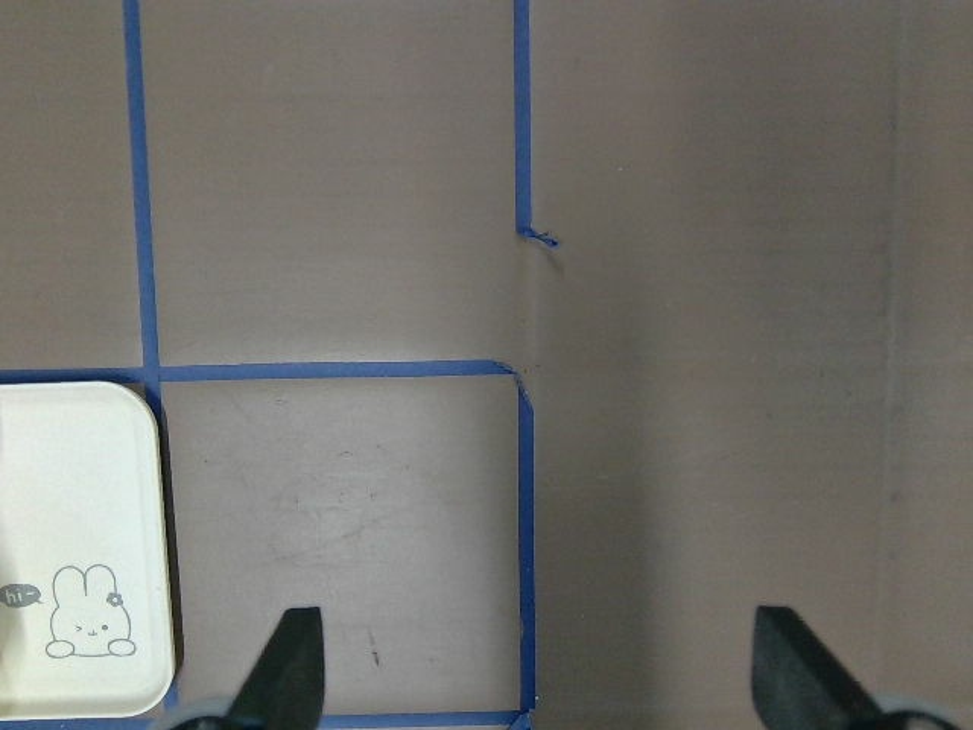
Query: I need to line up with the bunny drawing near (88, 619). How far sideways in centimetres? Number only. Use signs: + is right.
Result: -28.1
Query: How far does the hand need to go straight ahead to be even with the bunny drawing near (88, 619) in centimetres? Number only.
Result: 29.0
